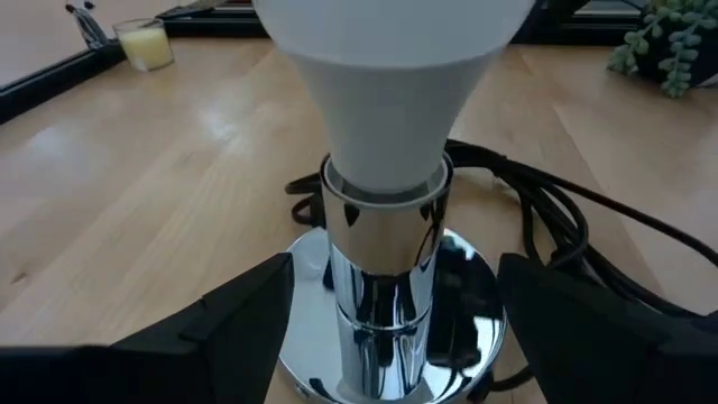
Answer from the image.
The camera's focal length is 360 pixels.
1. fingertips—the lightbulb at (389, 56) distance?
2.7 in.
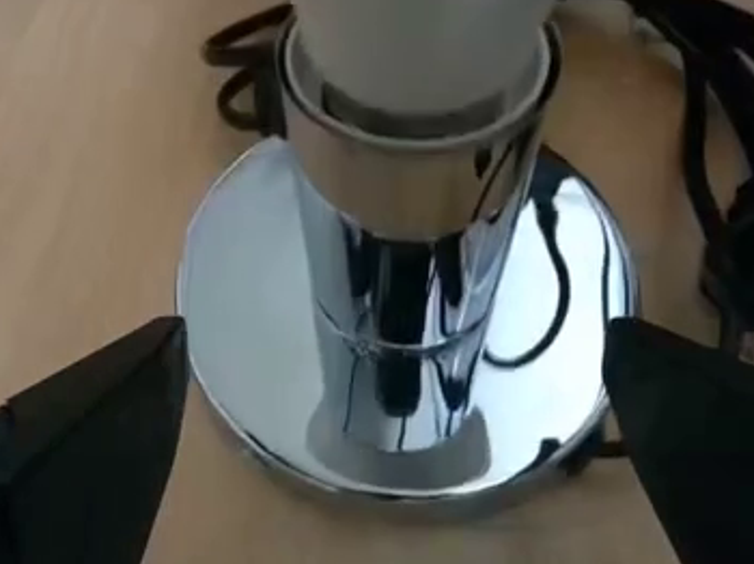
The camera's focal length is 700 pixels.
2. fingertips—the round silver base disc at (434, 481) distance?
2.5 in.
